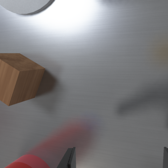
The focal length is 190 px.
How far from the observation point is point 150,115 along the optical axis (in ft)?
0.469

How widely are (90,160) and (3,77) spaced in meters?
0.102

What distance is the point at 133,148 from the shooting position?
0.153 meters

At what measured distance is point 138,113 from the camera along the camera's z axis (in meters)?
0.147

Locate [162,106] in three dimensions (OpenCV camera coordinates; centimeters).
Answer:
(5.8, 1.7, 13.8)

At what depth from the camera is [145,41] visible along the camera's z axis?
0.449 feet

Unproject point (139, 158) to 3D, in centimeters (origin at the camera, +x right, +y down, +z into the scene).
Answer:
(4.5, 6.0, 15.2)

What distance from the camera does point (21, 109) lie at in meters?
0.198

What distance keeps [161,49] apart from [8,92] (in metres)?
0.122

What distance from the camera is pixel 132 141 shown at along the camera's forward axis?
152 millimetres

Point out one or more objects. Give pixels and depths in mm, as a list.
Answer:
- block [12,77]: 154 mm

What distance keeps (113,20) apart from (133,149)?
4.06 inches

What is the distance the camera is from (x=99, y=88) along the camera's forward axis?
15.8 centimetres

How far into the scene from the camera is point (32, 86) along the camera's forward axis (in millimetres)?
176
